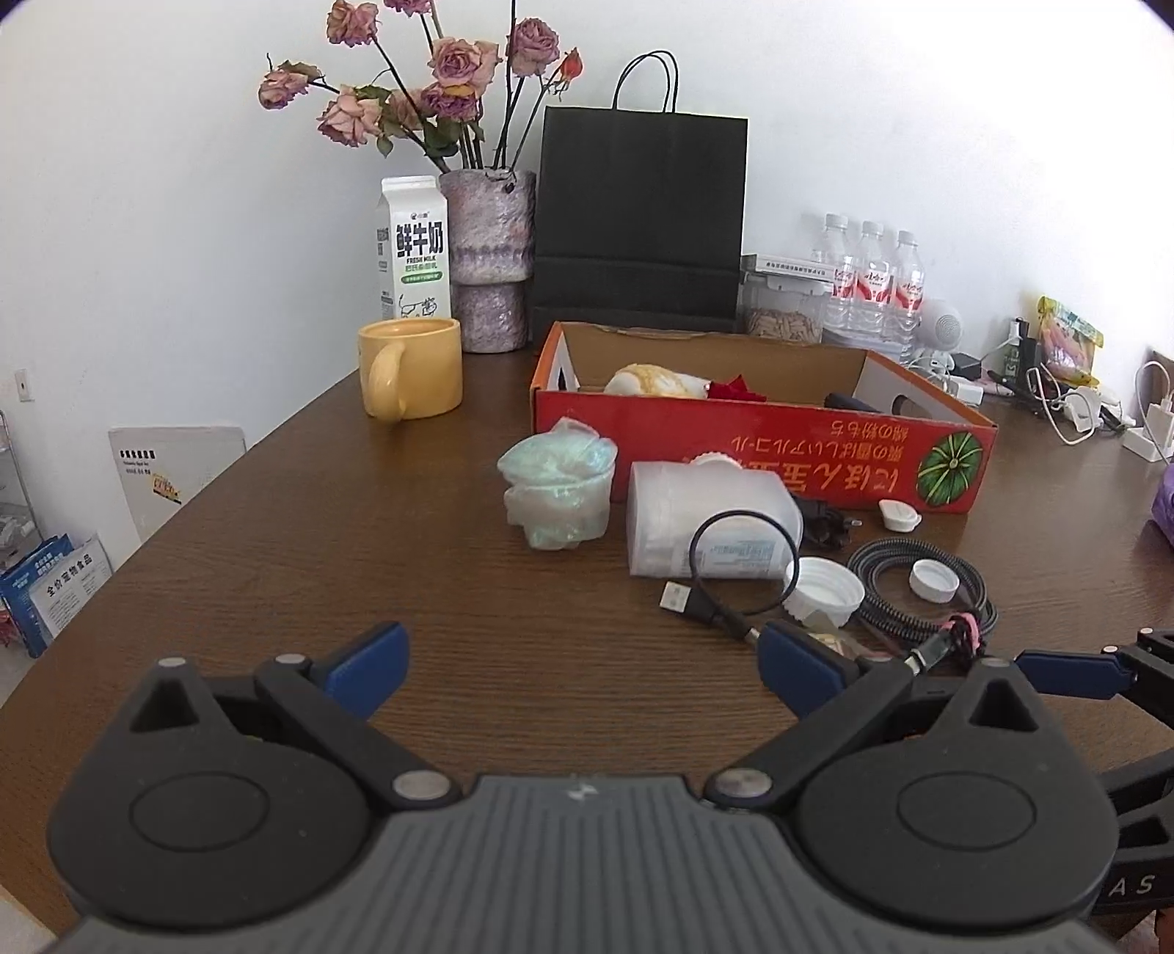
The white lid @ [931, 577] sits 25.5 cm from the camera.
The breadth of the plastic bag @ [560, 472] is about 5.6 cm.
From where the picture was taken, the red cardboard box @ [923, 452] is about 31.6 cm away.
